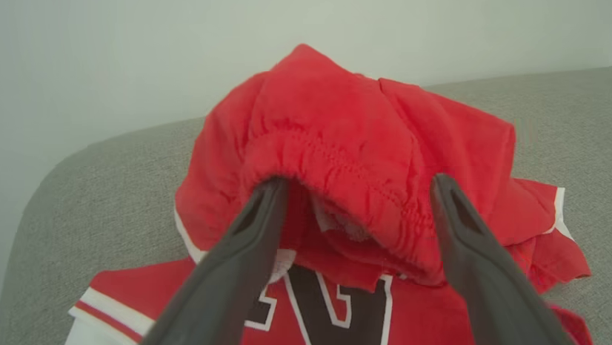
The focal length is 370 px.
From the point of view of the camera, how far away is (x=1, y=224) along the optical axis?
0.486m

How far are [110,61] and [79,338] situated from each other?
11.58 inches

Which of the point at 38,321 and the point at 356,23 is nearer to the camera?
the point at 38,321

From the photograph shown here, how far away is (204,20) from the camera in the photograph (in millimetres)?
392

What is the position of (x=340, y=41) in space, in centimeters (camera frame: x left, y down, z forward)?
(-4.3, -16.0, 44.4)

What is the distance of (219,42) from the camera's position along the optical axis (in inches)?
16.15

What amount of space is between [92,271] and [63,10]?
25.4 cm

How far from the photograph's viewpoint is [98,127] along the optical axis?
439 millimetres

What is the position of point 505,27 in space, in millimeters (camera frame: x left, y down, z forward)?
(-293, -216, 493)

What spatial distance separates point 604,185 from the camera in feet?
0.854

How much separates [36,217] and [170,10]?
218mm

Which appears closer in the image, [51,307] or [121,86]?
[51,307]

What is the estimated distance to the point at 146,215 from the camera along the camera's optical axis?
25.4 centimetres

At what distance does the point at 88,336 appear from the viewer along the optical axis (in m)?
0.186

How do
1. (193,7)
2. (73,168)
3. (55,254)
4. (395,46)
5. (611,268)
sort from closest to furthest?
1. (611,268)
2. (55,254)
3. (73,168)
4. (193,7)
5. (395,46)

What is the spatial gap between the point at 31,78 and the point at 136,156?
0.175 m

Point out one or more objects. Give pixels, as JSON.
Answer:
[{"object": "crumpled red fabric garment", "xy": [342, 111]}]

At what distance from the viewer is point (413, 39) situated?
46.8cm
